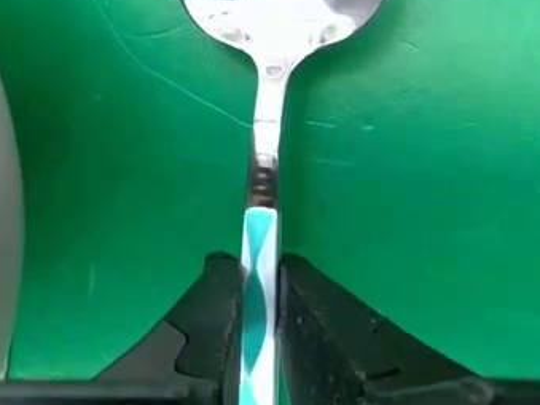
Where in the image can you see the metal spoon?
(262, 90)

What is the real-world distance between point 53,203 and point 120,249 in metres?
0.024

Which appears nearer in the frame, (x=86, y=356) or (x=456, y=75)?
(x=456, y=75)

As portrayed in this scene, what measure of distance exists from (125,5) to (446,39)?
7.7 centimetres

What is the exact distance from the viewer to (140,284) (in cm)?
13.7

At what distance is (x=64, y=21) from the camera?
0.131 meters

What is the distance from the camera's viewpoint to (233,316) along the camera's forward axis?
7.7 centimetres

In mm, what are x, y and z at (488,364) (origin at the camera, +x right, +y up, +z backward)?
(47, -36, -120)

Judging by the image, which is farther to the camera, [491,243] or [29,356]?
[29,356]

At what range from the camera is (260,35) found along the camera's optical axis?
0.345 ft

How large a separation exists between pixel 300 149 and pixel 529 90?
0.048 metres

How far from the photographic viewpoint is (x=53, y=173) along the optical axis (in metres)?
0.138

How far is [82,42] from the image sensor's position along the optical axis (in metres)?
0.131

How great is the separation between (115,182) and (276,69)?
56mm

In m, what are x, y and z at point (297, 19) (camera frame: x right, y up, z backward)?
(0.005, 0.037, -0.104)

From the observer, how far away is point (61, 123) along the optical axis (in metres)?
0.136

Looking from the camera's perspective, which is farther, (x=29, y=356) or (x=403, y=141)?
(x=29, y=356)

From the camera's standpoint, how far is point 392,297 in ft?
0.395
